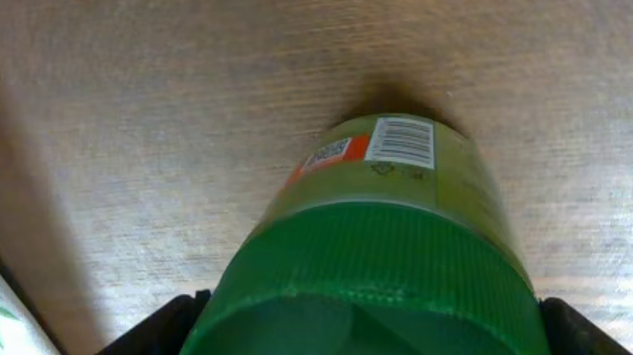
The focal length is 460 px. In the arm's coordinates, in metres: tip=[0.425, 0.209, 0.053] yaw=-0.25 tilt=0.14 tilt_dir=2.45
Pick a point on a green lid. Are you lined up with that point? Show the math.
Green lid: at (384, 348)
Spot straight below the gripper: (359, 325)
Offset right in the image ≈ 0.006 m
Offset up in the image ≈ 0.008 m, after correcting for the viewing angle (in raw pixels, the point is below the landing spot)
Image right, in the arm's axes = (cos(yaw), sin(yaw)) = (cos(-0.25), sin(-0.25)) = (0.969, -0.247)
Image up, in the arm's axes = (-sin(yaw), cos(yaw)) = (0.247, 0.969)
Move = offset right · image right + offset up · image up = 0.006 · (0.969, -0.247) + 0.008 · (0.247, 0.969) = (0.008, 0.006) m
New position = tip + move = (0.425, 0.209) + (0.008, 0.006) = (0.433, 0.215) m
Length of the move = √(0.008² + 0.006²) = 0.010 m
Lined up (within 0.02 m)? 0.010 < 0.02, so yes
